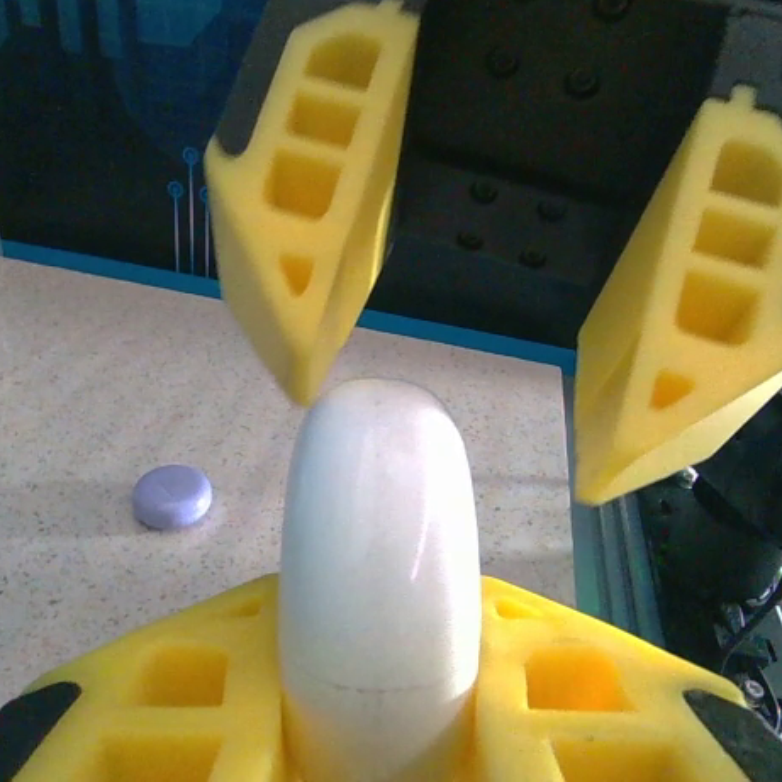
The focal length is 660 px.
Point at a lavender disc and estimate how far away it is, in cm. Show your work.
Position in the image: (170, 499)
Edges: (131, 498), (212, 498)
Size in the image = 212 - 131 = 81 px
Real size ≈ 5.0 cm
Distance from the camera = focal length × real size / size in the image = 660 × 5.0 / 81 = 40.7 cm
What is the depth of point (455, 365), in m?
0.634
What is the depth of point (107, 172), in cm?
72.4
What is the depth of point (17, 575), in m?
0.374
